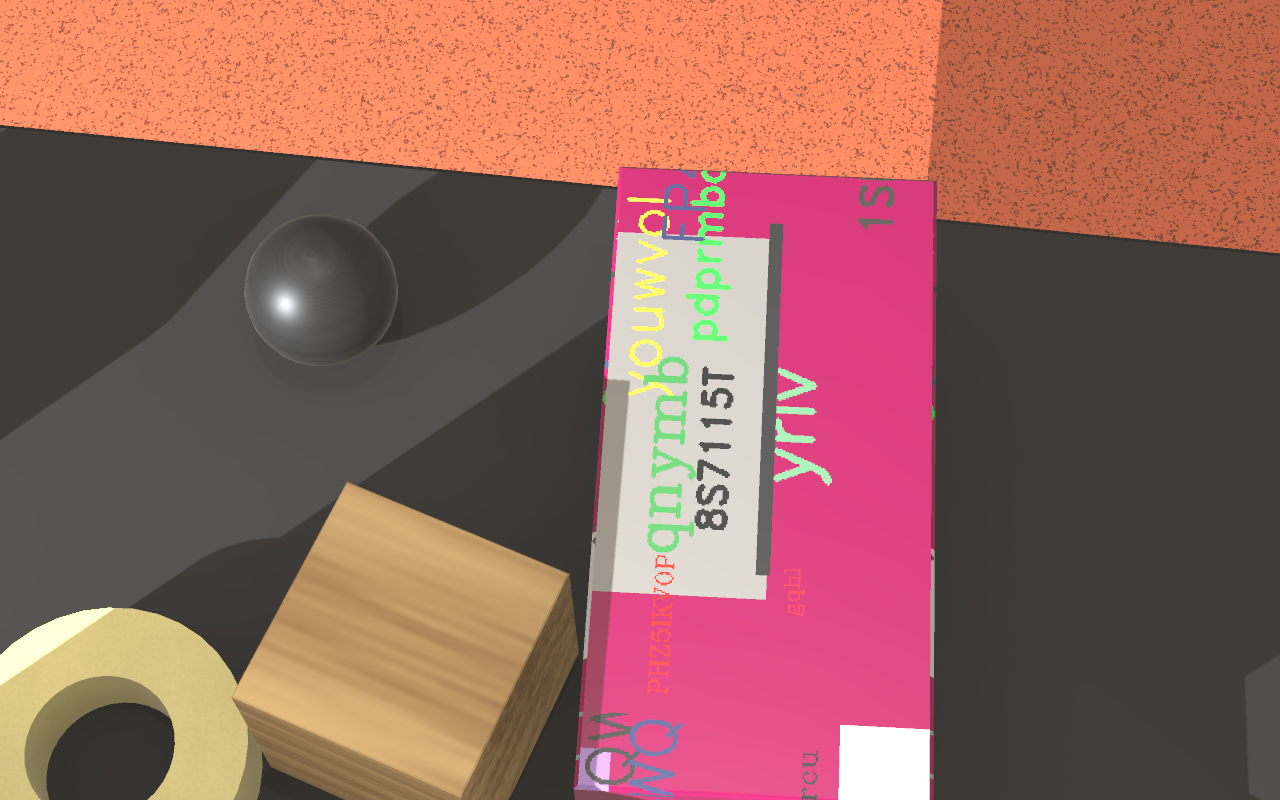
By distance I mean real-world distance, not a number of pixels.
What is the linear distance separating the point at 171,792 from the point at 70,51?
1.157 m

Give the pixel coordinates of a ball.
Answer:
(321, 290)

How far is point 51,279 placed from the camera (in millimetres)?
559

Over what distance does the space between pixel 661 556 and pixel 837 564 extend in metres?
0.034

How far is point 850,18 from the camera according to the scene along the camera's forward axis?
1562 mm

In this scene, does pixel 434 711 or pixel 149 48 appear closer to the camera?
pixel 434 711

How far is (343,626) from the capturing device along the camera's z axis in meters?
0.466

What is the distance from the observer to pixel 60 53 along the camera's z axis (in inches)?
61.37

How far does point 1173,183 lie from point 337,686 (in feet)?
3.734

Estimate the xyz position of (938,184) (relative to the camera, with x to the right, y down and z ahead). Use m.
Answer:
(0.195, -0.141, 1.507)

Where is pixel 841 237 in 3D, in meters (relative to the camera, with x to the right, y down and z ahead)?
(0.042, -0.034, 0.475)

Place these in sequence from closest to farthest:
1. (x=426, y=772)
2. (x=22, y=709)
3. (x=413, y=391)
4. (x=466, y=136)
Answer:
(x=426, y=772) < (x=22, y=709) < (x=413, y=391) < (x=466, y=136)

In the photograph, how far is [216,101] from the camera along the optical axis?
154.1 cm

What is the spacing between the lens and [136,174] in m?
0.571

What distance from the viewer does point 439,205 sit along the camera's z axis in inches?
22.30

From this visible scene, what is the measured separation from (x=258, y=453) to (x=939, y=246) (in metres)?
0.171

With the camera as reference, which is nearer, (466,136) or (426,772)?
(426,772)

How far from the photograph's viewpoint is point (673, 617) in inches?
17.36
